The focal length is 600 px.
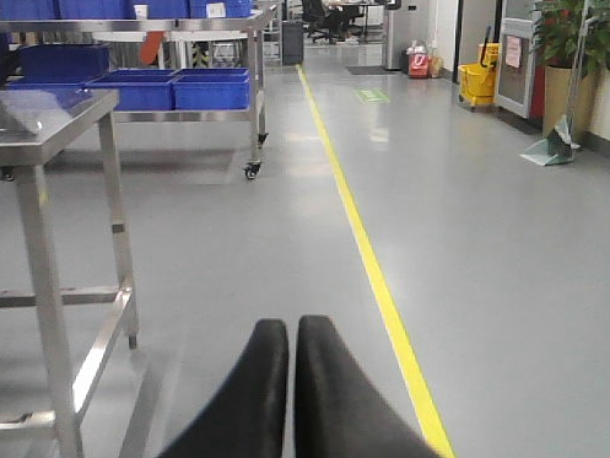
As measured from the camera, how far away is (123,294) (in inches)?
68.77

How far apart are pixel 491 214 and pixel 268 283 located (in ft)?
4.043

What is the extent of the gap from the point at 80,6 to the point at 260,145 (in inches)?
54.91

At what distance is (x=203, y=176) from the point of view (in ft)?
11.341

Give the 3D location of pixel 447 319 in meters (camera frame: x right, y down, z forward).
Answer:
(0.460, 0.292, 1.985)

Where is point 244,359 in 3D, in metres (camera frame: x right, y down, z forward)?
(-0.009, 0.021, 0.097)

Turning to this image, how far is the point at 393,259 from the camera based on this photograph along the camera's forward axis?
241.8 cm

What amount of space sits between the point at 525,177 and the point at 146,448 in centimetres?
266.9

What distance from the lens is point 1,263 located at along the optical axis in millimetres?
2400

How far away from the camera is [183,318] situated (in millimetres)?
1996

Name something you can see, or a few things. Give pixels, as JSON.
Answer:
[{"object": "steel table", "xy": [15, 135]}]

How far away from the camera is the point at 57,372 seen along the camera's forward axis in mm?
1197

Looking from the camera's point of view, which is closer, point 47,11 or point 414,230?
point 414,230

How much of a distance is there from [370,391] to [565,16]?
4233 mm

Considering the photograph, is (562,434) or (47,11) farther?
(47,11)

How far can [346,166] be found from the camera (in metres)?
3.615

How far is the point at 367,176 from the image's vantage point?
3.456 meters

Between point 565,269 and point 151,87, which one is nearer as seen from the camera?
point 565,269
